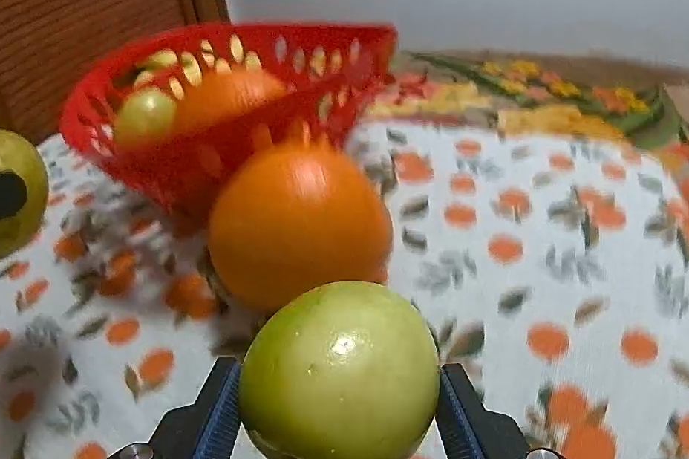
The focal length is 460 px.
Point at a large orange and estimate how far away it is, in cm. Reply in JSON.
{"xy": [298, 222], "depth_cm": 18.5}
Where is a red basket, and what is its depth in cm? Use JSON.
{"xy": [344, 74], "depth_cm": 21.5}
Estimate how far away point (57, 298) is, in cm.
27.1
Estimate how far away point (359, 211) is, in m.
0.194
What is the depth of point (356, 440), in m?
0.093
